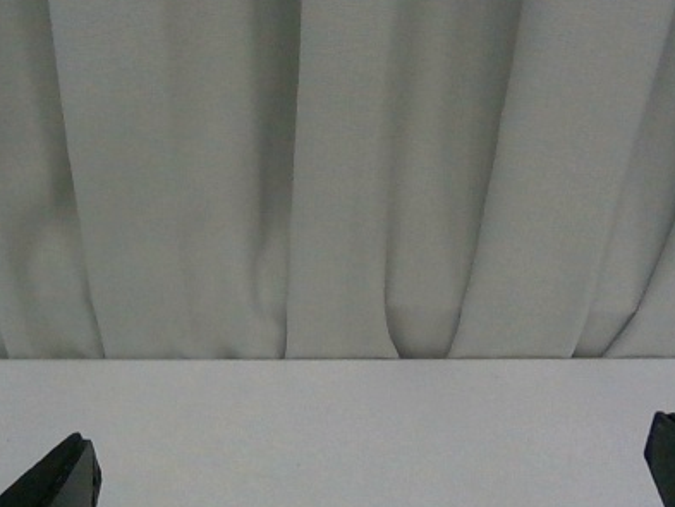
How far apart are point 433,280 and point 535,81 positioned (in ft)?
0.530

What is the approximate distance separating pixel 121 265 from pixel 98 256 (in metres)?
0.016

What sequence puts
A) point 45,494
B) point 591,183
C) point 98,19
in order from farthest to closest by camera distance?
point 591,183 > point 98,19 > point 45,494

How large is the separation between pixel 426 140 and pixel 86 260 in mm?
245

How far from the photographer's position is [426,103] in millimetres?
429

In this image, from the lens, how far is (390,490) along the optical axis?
1.402 ft

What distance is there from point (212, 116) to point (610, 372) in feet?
1.178

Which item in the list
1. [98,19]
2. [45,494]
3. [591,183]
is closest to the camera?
[45,494]

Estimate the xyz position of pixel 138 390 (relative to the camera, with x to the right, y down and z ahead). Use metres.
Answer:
(-0.150, 0.103, 0.501)

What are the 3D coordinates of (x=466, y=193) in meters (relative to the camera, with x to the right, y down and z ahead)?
(0.085, -0.040, 0.466)

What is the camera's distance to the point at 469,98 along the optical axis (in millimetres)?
433

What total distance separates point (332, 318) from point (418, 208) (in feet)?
0.352

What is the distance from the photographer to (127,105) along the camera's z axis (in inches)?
15.89

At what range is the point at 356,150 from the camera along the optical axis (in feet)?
1.390

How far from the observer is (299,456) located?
1.475ft

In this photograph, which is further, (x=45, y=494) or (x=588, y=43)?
(x=588, y=43)

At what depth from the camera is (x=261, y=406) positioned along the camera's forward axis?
1.611 feet

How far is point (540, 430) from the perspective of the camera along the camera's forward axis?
1.579 ft

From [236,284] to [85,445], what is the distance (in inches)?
15.82

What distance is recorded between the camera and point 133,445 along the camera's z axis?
451 mm

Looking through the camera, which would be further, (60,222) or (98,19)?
(60,222)

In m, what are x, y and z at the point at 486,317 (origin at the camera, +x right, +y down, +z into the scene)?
(0.110, 0.048, 0.517)
